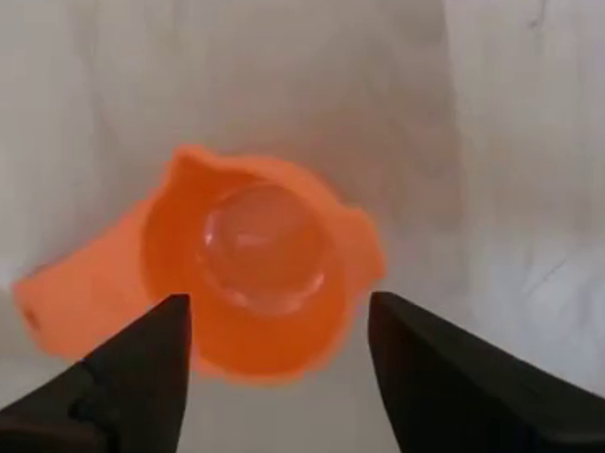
After going 8 centimetres forward, am I still short of the orange cup at (x=245, y=238)? Answer yes or no. no
